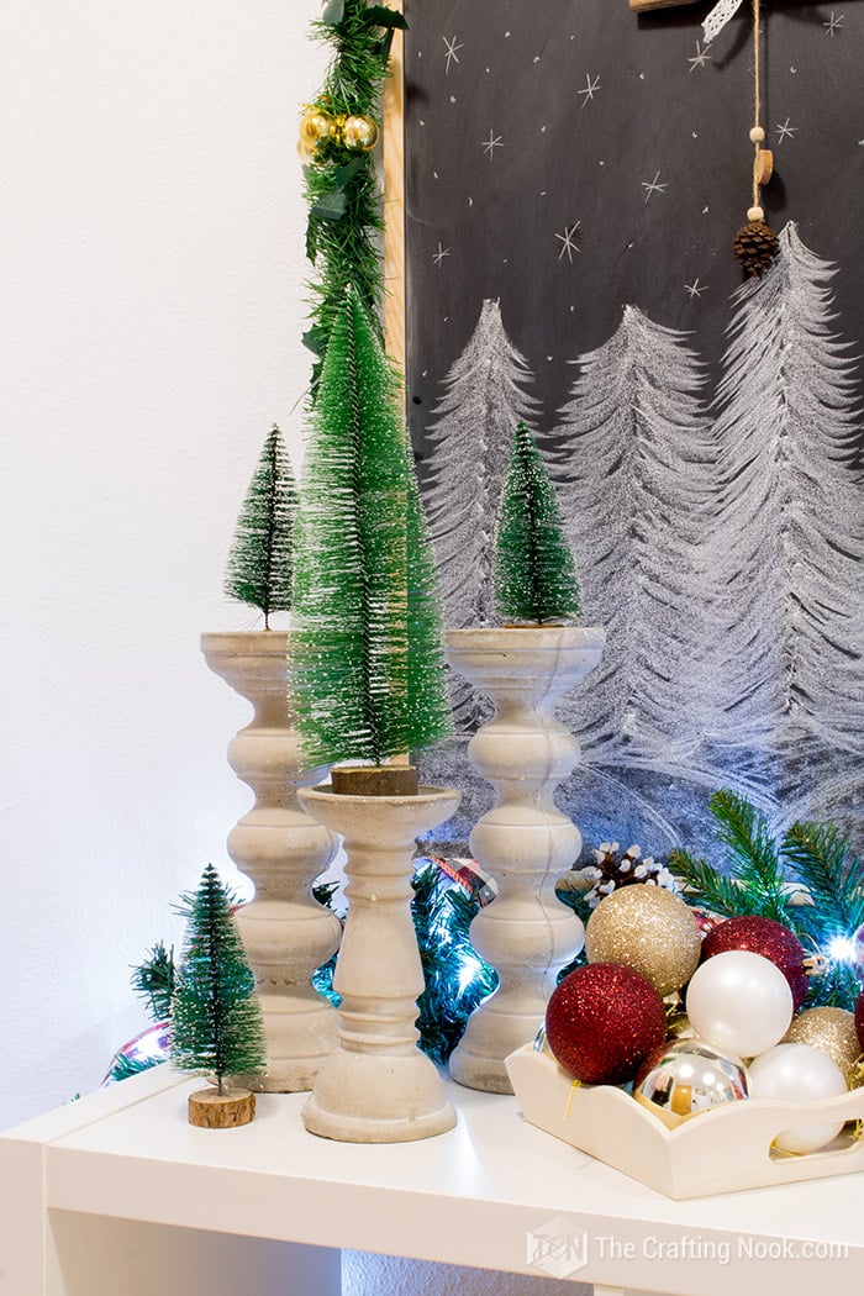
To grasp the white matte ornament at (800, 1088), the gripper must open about 5.4 centimetres.
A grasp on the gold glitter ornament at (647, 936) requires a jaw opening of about 6.2 centimetres.
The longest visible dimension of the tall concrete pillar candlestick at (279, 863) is 26.4 centimetres.
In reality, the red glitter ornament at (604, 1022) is 6.2 centimetres wide.
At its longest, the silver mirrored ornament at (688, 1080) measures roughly 5.6 centimetres.
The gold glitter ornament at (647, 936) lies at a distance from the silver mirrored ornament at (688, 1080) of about 10.6 centimetres.
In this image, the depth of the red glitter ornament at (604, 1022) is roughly 100.5 centimetres.
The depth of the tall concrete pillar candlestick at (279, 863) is 116.1 centimetres.
